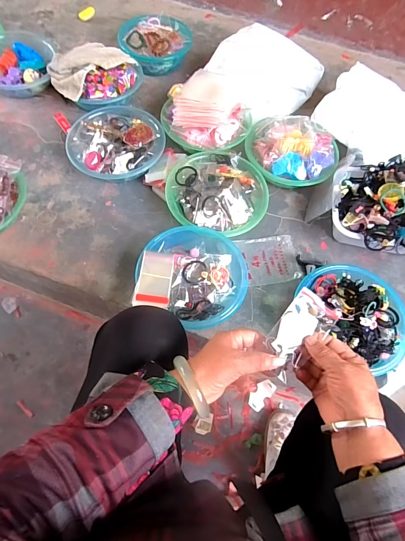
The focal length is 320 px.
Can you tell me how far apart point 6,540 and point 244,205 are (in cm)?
66.1

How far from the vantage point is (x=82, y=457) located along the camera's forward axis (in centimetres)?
29.7

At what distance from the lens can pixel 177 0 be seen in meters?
1.236

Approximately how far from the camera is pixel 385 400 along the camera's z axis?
1.373 feet

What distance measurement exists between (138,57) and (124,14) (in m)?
0.369

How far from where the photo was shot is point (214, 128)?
0.788m

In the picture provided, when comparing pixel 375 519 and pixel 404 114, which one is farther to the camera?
pixel 404 114

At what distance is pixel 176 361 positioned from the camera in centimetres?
38.3

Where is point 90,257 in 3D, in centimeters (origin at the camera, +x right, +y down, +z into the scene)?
(-25.6, -2.9, 73.5)

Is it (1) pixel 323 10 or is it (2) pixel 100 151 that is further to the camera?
(1) pixel 323 10

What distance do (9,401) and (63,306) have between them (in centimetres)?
25.3

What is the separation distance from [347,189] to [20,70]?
0.970 metres

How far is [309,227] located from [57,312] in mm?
690

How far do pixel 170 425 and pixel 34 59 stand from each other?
3.591 ft

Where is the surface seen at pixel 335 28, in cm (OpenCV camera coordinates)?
(47.6, -86.4, 115.4)

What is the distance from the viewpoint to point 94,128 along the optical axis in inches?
31.15

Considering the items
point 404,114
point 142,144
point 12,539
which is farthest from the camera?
point 404,114

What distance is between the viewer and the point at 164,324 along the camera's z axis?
437mm

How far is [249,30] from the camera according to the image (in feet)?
3.303

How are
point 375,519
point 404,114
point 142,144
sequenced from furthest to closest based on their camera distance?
point 404,114, point 142,144, point 375,519

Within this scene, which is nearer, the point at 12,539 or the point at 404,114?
the point at 12,539

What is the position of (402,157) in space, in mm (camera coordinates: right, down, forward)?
(546, -308, 881)

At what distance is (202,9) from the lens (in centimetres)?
123.4
